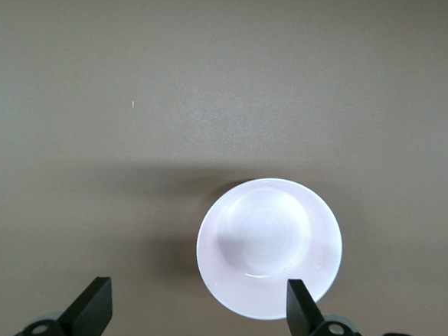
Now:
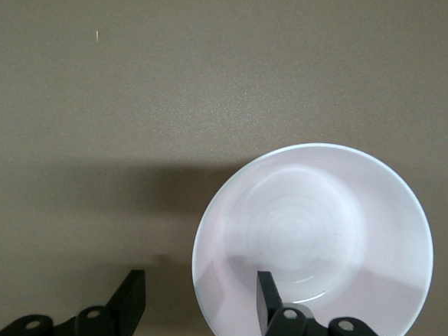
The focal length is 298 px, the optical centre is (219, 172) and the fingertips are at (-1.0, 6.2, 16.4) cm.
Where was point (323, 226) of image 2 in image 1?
[283, 226]
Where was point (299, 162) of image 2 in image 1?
[266, 185]
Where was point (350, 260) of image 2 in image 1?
[301, 248]
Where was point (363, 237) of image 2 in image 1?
[308, 232]
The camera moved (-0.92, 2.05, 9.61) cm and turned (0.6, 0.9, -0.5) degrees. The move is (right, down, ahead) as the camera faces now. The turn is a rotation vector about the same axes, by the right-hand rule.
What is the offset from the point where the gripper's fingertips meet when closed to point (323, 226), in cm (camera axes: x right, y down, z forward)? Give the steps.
In image 1: (283, 226)
Lens distortion: small
With the camera's turn undone = (283, 226) rotated by (-0.6, -0.9, 0.5) degrees = (278, 230)
Parallax in x = 278 - 323 = -45 px
Pixels from centre = 278 - 219 = 59 px
Depth = (focal length · move right - pixels from centre · move ahead) / parallax = (298 · (-0.92) - 59 · 9.61) / (-45) = (-274.16 - 566.99) / (-45) = -841.15 / (-45) = 18.7 cm
Right of the camera = (x - centre x) · depth / focal length = (323 - 219) · 18.7 / 298 = 6.5 cm
Down from the camera = (y - centre y) · depth / focal length = (226 - 172) · 18.7 / 298 = 3.4 cm
From the fingertips = (right, down, depth) - fingertips = (6.5, 3.4, 18.7) - (-1.0, 6.2, 16.4) = (7.5, -2.8, 2.3) cm
If I closed now, would that point be between the fingertips? no
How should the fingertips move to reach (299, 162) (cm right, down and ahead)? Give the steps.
In image 1: (266, 185)
Lens distortion: small
With the camera's turn undone = (266, 185) rotated by (-0.6, -0.9, 0.5) degrees = (261, 188)
Parallax in x = 261 - 299 = -38 px
Pixels from centre = 261 - 219 = 42 px
Depth = (focal length · move right - pixels from centre · move ahead) / parallax = (298 · (-0.92) - 42 · 9.61) / (-38) = (-274.16 - 403.62) / (-38) = -677.78 / (-38) = 17.8 cm
Right of the camera = (x - centre x) · depth / focal length = (299 - 219) · 17.8 / 298 = 4.8 cm
Down from the camera = (y - centre y) · depth / focal length = (162 - 172) · 17.8 / 298 = -0.6 cm
From the fingertips = (right, down, depth) - fingertips = (4.8, -0.6, 17.8) - (-1.0, 6.2, 16.4) = (5.8, -6.8, 1.4) cm
If I closed now, would that point be between the fingertips? no
